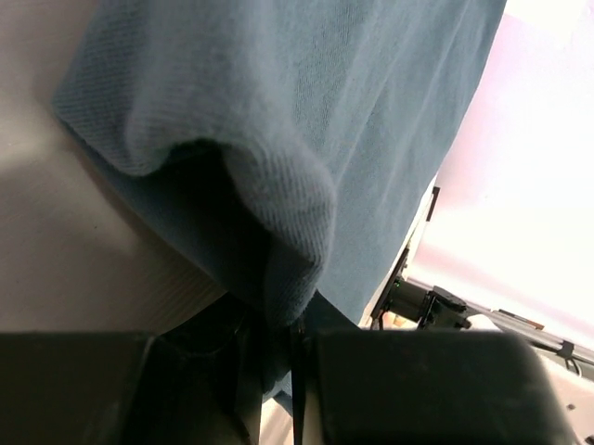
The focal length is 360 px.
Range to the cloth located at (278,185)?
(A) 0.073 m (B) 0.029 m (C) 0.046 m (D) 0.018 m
A
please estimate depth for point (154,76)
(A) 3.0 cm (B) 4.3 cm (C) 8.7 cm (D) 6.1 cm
D
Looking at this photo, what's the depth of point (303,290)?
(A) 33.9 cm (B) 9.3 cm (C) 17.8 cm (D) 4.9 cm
B
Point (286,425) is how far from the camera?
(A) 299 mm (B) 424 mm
A
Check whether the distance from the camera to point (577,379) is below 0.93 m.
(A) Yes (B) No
A
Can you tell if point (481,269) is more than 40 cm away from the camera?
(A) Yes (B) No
A
